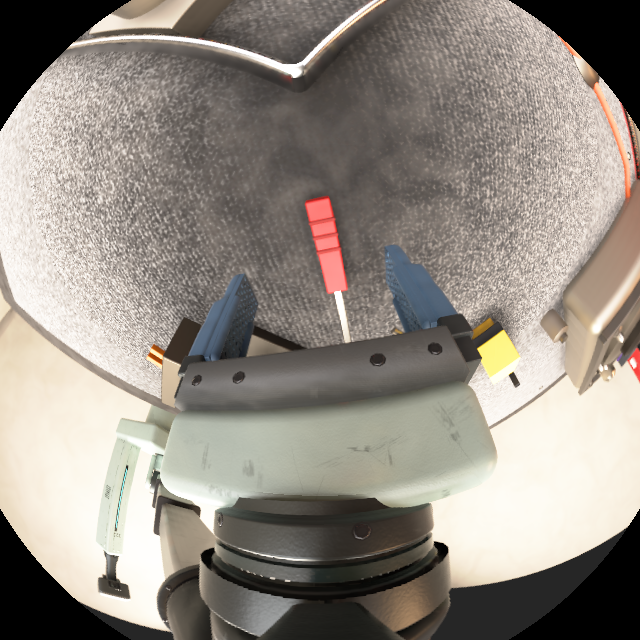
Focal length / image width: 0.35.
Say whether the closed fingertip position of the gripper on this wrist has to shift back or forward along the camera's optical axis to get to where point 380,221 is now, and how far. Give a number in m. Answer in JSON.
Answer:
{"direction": "forward", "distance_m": 0.045}

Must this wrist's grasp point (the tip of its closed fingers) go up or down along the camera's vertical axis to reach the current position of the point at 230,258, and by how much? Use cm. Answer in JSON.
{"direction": "up", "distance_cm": 3.4}

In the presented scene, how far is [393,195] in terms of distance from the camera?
0.18 metres

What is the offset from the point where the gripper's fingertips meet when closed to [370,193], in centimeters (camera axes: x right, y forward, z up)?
(4.8, 2.7, 8.4)

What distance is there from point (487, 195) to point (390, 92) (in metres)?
0.14

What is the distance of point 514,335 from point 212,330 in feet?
1.59

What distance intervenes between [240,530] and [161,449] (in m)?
0.90

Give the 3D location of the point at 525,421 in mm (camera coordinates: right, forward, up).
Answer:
(2379, 1616, -1175)

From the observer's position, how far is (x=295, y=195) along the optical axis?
0.584 feet

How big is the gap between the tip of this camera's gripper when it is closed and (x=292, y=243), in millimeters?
78

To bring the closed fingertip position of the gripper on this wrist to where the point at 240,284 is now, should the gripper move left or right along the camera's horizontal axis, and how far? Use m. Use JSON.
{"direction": "left", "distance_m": 0.049}

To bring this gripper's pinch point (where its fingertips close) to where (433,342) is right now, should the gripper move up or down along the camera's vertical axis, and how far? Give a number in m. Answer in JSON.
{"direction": "down", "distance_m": 0.037}

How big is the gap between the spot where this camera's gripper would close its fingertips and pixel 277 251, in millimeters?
85

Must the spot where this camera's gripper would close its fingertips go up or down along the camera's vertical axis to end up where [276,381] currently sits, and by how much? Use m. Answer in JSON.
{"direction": "down", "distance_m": 0.048}

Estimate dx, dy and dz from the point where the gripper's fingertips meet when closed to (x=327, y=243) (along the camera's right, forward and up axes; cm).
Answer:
(0.9, 4.9, 4.1)

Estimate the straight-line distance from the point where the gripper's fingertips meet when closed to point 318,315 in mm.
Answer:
125

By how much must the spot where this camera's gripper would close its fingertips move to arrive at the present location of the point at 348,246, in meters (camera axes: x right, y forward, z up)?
(0.031, 0.063, 0.043)

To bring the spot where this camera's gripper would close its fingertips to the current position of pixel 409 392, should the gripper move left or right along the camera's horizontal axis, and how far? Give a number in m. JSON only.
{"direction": "right", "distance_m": 0.026}

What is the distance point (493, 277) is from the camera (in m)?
0.23

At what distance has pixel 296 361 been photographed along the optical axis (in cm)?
6.7
